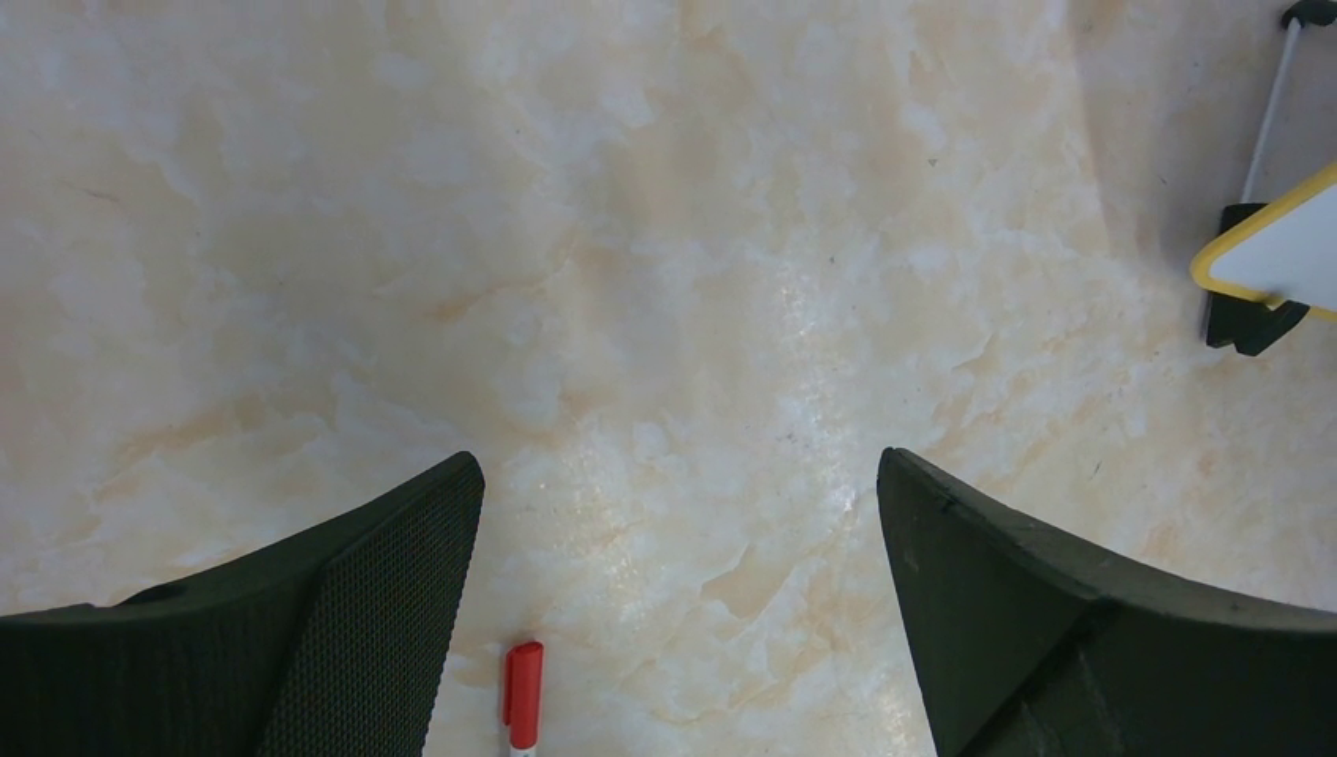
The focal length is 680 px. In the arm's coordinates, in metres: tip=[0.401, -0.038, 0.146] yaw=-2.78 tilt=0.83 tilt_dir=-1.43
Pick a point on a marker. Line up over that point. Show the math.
Marker: at (522, 694)
Spot straight below the gripper: (604, 407)
Error right in the picture ≈ -0.034 m
Error up in the picture ≈ -0.114 m
Picture right, in the arm's axes = (cos(yaw), sin(yaw)) = (cos(-2.78), sin(-2.78)) = (-0.935, -0.354)
Picture up, in the arm's axes = (-sin(yaw), cos(yaw)) = (0.354, -0.935)
Move = error right × picture right + error up × picture up = -0.034 × (-0.935, -0.354) + (-0.114) × (0.354, -0.935) = (-0.009, 0.119) m
Goal = tip + move = (0.401, -0.038) + (-0.009, 0.119) = (0.392, 0.081) m
Distance to move = √((-0.009)² + 0.119²) = 0.119 m
Lined up before the move (within 0.02 m)? 0.119 ≥ 0.02, so no
